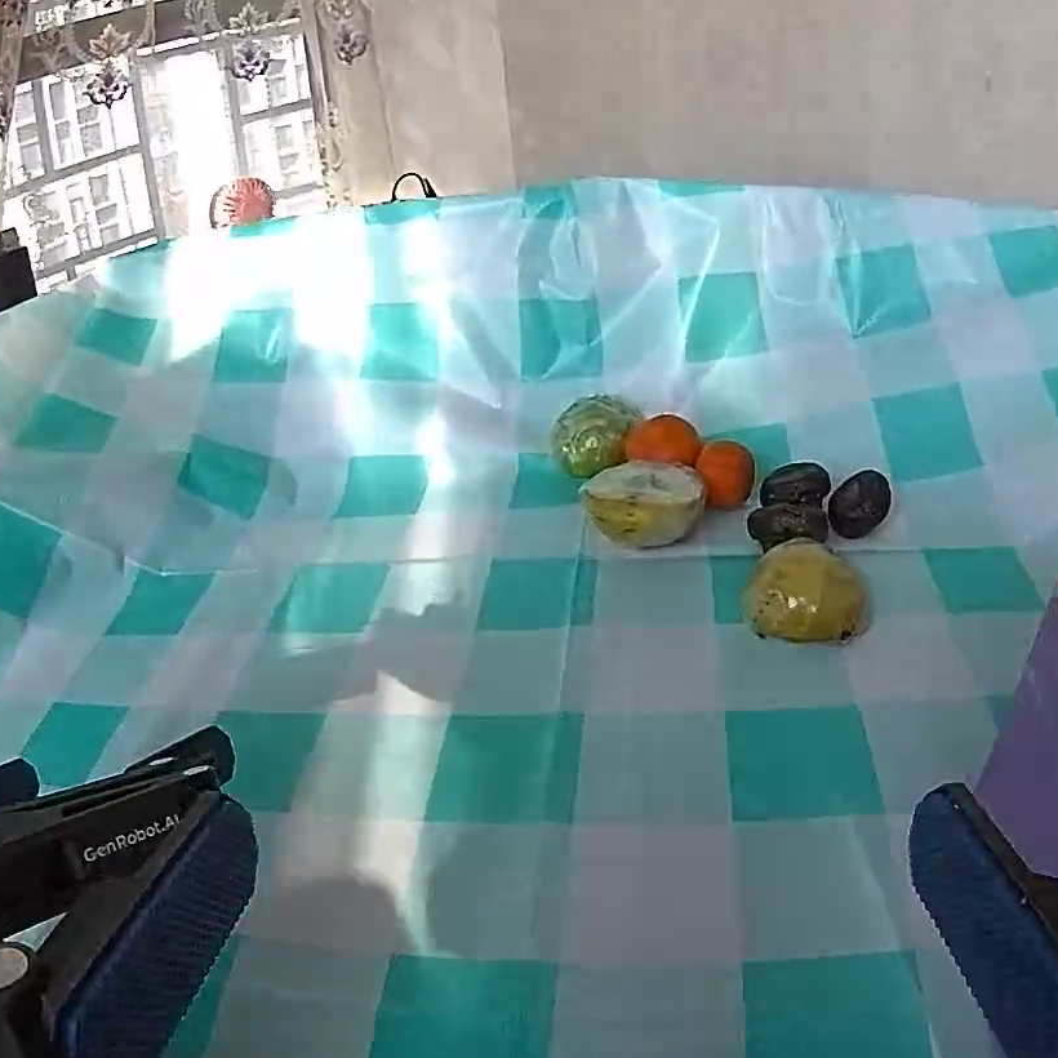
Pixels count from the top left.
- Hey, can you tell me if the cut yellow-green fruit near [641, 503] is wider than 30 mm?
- yes
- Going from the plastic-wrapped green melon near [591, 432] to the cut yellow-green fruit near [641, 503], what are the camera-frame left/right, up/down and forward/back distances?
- 24 mm right, 50 mm down, 79 mm back
